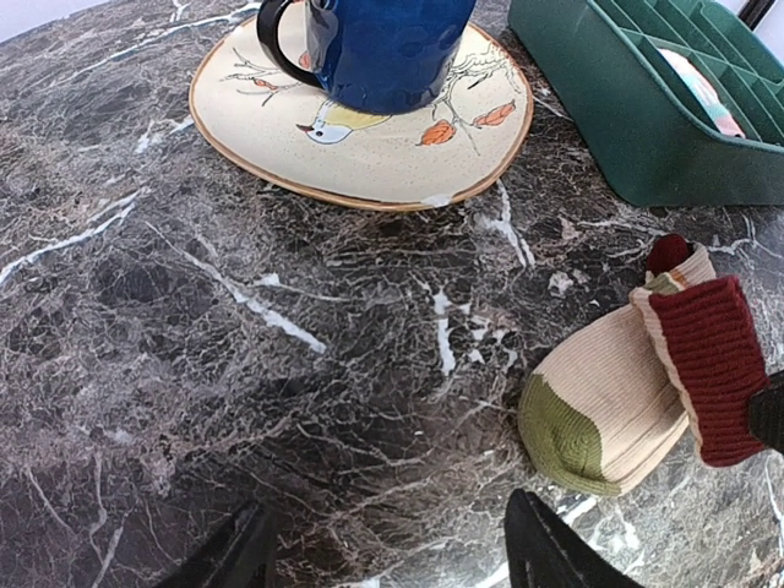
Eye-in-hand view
**Question:** Approach-axis distance from fingertips to the blue mug, please. Report lengths in cm.
**Answer:** 14.9

**Question:** How far apart sideways are the gripper tips and the round cream plate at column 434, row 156, and in what direction? Report lengths in cm.
**Answer:** right: 2.6

**Question:** In this picture, the green tray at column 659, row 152 is left of the gripper or right?
**Answer:** right

**Question:** Tell me the horizontal and vertical moves to align the end effector with the blue mug. Report lengths in cm.
**Answer:** left: 0.2 / up: 11.7

**Question:** Camera distance of the round cream plate? Report lengths in cm.
**Answer:** 21.5

